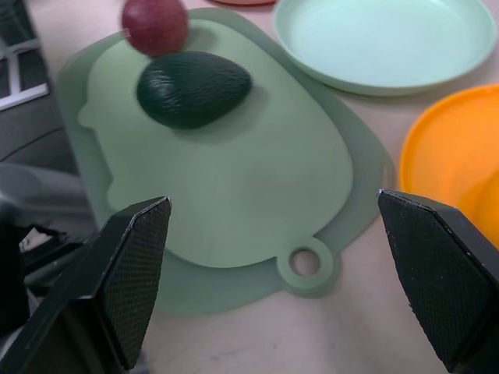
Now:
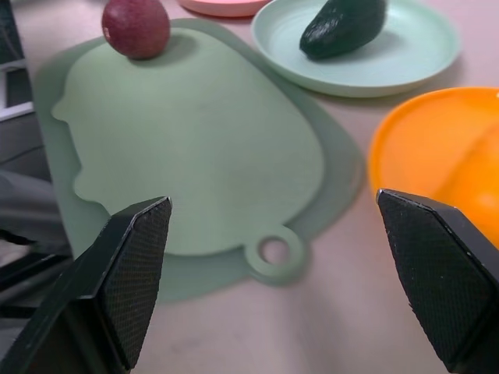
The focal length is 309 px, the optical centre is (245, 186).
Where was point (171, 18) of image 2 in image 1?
[187, 8]
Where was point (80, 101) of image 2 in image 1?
[104, 106]
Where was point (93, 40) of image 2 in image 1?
[111, 37]
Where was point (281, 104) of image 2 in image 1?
[306, 104]
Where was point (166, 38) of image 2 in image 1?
[185, 36]
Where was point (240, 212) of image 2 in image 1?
[270, 222]
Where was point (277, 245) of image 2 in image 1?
[307, 256]
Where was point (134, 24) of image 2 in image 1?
[153, 24]
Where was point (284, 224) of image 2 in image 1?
[313, 235]
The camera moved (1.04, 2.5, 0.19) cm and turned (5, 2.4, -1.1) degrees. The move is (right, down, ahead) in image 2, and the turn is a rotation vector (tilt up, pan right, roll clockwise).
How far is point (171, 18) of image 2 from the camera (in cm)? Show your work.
Same point in image 1: (187, 8)
Lens distortion: small
With the camera's turn undone = (187, 8) rotated by (-5, -2.4, 1.1) degrees = (179, 40)
Shift in y = 40 - 18 = 22 px
Pixels from centre = 40 - 186 = -146 px
Depth = (focal length * move down - pixels from centre * move ahead) / shift = (309 * 2.5 - (-146) * 0.19) / 22 = (772.5 - (-27.74)) / 22 = 800.24 / 22 = 36.4 cm
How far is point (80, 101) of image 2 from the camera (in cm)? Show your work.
Same point in image 1: (104, 106)
Lens distortion: small
With the camera's turn undone = (104, 106) rotated by (-5, -2.4, 1.1) degrees = (92, 130)
Shift in y = 130 - 101 = 29 px
Pixels from centre = 130 - 186 = -56 px
Depth = (focal length * move down - pixels from centre * move ahead) / shift = (309 * 2.5 - (-56) * 0.19) / 29 = (772.5 - (-10.64)) / 29 = 783.14 / 29 = 27.0 cm
